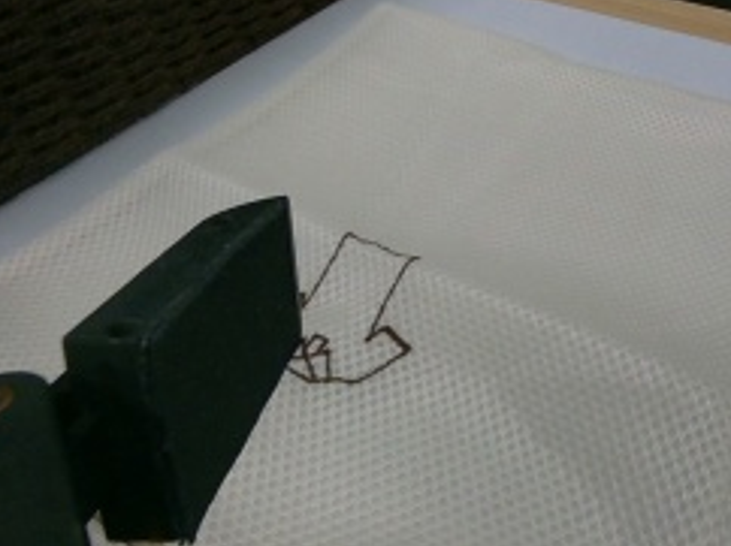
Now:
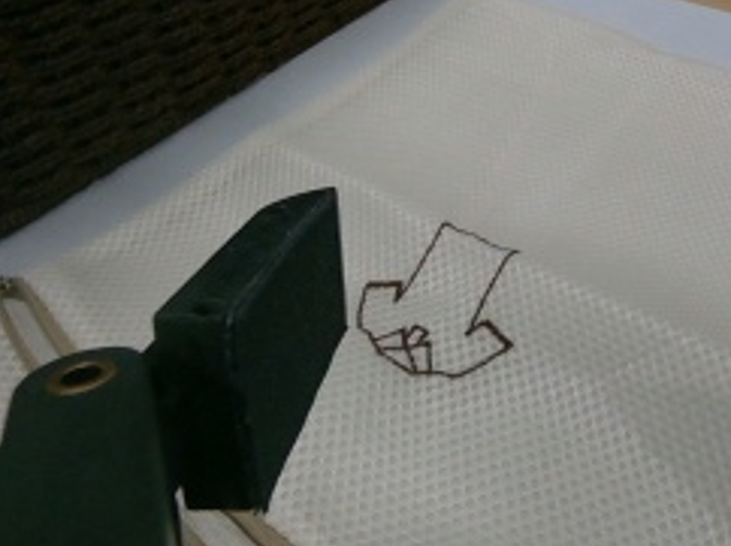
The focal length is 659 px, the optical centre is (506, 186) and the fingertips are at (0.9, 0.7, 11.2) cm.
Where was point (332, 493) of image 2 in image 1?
[224, 503]
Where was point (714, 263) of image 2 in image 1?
[610, 261]
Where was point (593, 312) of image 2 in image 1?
[488, 312]
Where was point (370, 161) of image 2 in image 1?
[278, 176]
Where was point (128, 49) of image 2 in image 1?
[24, 73]
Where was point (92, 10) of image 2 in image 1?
out of view
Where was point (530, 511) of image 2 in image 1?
[422, 508]
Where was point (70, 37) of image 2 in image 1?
out of view
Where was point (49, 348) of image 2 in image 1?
out of view
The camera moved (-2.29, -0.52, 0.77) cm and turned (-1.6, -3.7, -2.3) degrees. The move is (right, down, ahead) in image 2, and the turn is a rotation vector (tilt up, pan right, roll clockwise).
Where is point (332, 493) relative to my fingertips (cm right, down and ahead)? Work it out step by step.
Match in image 1: (224, 503)
Lens distortion: small
With the camera's turn undone = (224, 503) rotated by (1.6, 3.7, 2.3) degrees = (265, 463)
Disparity in x = 265 - 332 = -67 px
Pixels from centre = 265 - 506 = -241 px
Depth = (focal length * move right - pixels from centre * move ahead) / disparity = (659 * (-2.29) - (-241) * 0.77) / (-67) = (-1509.11 - (-185.57)) / (-67) = -1323.54 / (-67) = 19.8 cm
Right of the camera = (x - centre x) * depth / focal length = (332 - 506) * 19.8 / 659 = -5.2 cm
Down from the camera = (y - centre y) * depth / focal length = (493 - 186) * 19.8 / 659 = 9.2 cm
From the fingertips = (right, down, depth) - fingertips = (-5.2, 9.2, 19.8) - (0.9, 0.7, 11.2) = (-6.1, 8.5, 8.6) cm
Between the fingers? no
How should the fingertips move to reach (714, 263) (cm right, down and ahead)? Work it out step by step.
Match in image 1: (610, 261)
Lens distortion: small
With the camera's turn undone = (610, 261) rotated by (1.6, 3.7, 2.3) degrees = (651, 248)
Disparity in x = 651 - 714 = -63 px
Pixels from centre = 651 - 506 = 145 px
Depth = (focal length * move right - pixels from centre * move ahead) / disparity = (659 * (-2.29) - 145 * 0.77) / (-63) = (-1509.11 - 111.65) / (-63) = -1620.76 / (-63) = 25.7 cm
Right of the camera = (x - centre x) * depth / focal length = (714 - 506) * 25.7 / 659 = 8.1 cm
Down from the camera = (y - centre y) * depth / focal length = (263 - 186) * 25.7 / 659 = 3.0 cm
From the fingertips = (right, down, depth) - fingertips = (8.1, 3.0, 25.7) - (0.9, 0.7, 11.2) = (7.2, 2.3, 14.5) cm
Between the fingers? no
